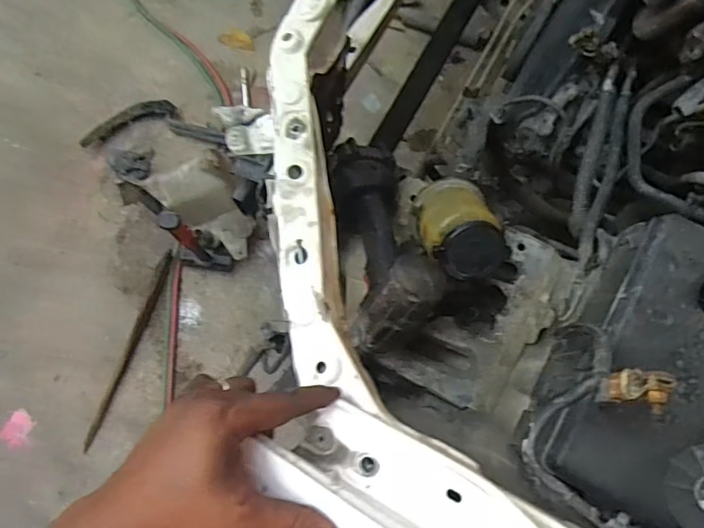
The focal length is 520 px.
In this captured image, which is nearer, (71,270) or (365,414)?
(365,414)

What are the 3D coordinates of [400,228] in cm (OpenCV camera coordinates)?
(6.1, -4.4, 65.3)

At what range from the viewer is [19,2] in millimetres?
1534

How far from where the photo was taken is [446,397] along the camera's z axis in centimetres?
61.5

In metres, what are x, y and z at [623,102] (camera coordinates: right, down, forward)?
(0.326, -0.193, 0.639)

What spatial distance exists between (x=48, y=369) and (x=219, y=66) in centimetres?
91.6

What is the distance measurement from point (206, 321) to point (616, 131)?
1011 mm

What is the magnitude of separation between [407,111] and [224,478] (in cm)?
94.6

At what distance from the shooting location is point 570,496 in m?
0.37

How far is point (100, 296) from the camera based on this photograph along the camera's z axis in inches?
51.72

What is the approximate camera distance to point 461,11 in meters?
1.15

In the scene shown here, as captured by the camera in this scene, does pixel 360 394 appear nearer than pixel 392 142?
Yes

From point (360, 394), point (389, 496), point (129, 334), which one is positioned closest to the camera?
point (389, 496)

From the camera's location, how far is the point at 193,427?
1.034 ft

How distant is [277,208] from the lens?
46.7cm

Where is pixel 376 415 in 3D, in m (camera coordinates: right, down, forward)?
(0.018, 0.115, 0.386)

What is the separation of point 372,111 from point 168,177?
0.58 metres

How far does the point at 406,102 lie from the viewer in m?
1.13

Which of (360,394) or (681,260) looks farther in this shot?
(681,260)

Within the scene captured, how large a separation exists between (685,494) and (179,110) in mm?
1387

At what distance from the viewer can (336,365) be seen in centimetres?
40.4

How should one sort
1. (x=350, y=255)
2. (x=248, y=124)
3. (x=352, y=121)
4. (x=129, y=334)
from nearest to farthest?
(x=248, y=124) → (x=350, y=255) → (x=129, y=334) → (x=352, y=121)

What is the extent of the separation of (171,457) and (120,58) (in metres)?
1.44
